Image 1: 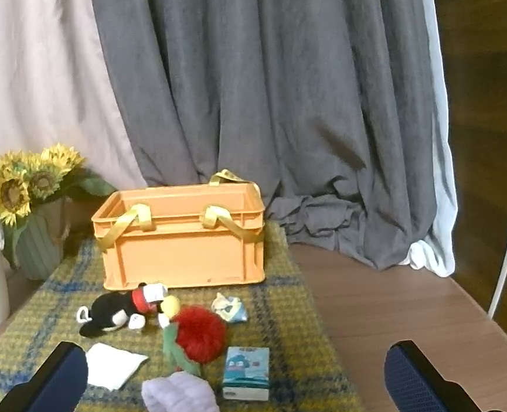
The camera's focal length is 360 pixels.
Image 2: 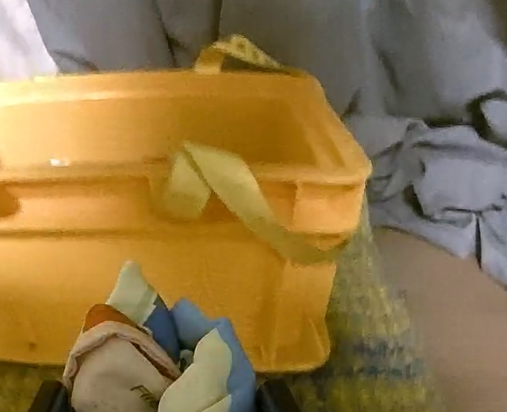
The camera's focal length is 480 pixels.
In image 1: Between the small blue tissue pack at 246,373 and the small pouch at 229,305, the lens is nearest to the small blue tissue pack.
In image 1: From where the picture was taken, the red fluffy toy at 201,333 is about 42.2 centimetres away.
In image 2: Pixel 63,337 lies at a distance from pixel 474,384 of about 28.7 centimetres.
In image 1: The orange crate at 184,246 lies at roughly 59.5 centimetres from the camera.
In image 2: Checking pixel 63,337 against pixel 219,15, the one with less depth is pixel 63,337.
